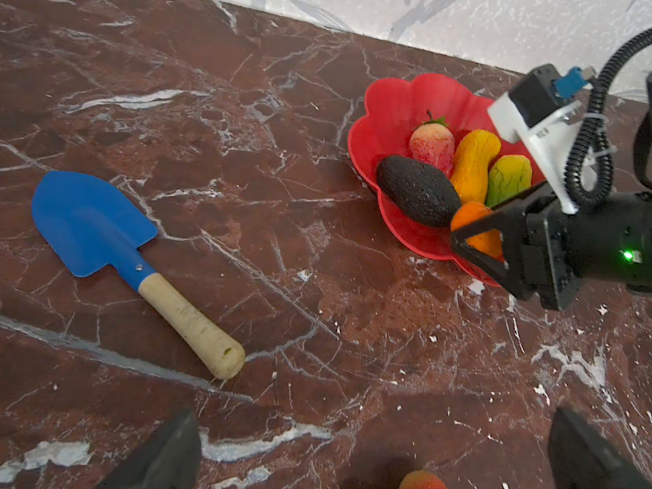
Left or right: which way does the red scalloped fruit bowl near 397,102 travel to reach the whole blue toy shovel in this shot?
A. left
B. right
A. left
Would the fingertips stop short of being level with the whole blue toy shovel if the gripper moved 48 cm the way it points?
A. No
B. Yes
A. No
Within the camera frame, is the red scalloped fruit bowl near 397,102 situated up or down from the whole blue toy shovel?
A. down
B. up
B. up
